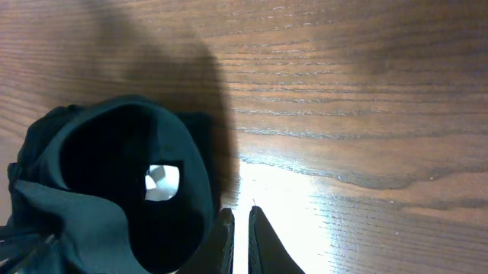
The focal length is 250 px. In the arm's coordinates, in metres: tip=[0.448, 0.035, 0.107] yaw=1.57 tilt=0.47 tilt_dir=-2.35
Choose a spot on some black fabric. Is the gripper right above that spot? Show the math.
Black fabric: pixel (66, 196)
Spot straight below the gripper: (290, 165)
Offset right in the picture ≈ -0.154 m
Offset up in the picture ≈ -0.021 m
Picture right, in the arm's axes = (cos(yaw), sin(yaw)) = (cos(1.57), sin(1.57)) = (0.001, 1.000)
Picture up, in the arm's axes = (-sin(yaw), cos(yaw)) = (-1.000, 0.001)
Move = offset right · picture right + offset up · picture up = -0.154 · (0.001, 1.000) + (-0.021) · (-1.000, 0.001) = (0.021, -0.154) m
Goal = tip + move = (0.448, 0.035) + (0.021, -0.154) = (0.469, -0.119) m
Distance to move = √(0.021² + (-0.154)²) = 0.155 m
Lined up (within 0.02 m)? 0.155 ≥ 0.02, so no
